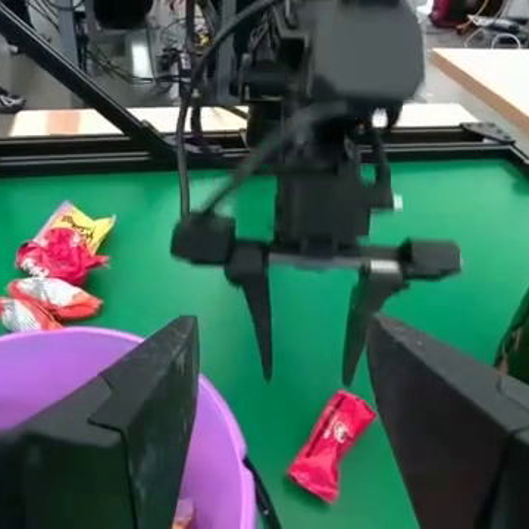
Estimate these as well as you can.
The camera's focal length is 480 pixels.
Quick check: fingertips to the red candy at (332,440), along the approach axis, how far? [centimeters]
approximately 17.1 centimeters
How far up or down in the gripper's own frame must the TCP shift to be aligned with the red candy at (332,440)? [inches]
down: 7.0 inches
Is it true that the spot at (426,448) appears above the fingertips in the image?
no
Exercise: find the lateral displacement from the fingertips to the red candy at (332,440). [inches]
right: 2.2 inches
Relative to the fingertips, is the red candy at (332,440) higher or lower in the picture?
lower
